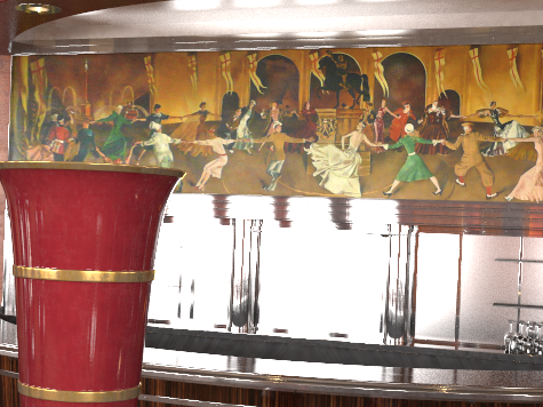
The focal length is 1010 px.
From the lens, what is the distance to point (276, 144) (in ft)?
30.5

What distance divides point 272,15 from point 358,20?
75 cm

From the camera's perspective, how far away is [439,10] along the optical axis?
8.82 m

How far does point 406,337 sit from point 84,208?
745 cm

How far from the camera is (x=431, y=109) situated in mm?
8995

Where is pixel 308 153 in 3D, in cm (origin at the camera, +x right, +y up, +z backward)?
(32, 44, -923)

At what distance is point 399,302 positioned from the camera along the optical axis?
354 inches

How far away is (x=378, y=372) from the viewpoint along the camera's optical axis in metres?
6.46

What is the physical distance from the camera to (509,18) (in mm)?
8804

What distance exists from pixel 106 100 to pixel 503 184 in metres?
3.73

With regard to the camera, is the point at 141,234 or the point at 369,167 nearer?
the point at 141,234

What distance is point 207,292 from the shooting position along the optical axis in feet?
31.6

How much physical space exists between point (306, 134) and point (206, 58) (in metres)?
1.20

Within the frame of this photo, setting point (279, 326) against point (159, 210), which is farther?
point (279, 326)

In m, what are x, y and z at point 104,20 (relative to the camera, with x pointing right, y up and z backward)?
(-1.56, 1.72, -9.43)

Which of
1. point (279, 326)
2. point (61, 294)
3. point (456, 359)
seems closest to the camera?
point (61, 294)

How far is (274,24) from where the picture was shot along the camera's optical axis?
30.5 ft

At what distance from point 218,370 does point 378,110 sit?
3.69m

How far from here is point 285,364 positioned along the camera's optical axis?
6.59 m

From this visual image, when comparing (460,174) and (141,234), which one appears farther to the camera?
(460,174)

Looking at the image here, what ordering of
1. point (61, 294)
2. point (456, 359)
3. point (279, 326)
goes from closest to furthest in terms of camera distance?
point (61, 294) → point (456, 359) → point (279, 326)

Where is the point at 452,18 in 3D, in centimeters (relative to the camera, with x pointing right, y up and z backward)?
(151, 156, -891)

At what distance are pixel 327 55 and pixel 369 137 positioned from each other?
835mm
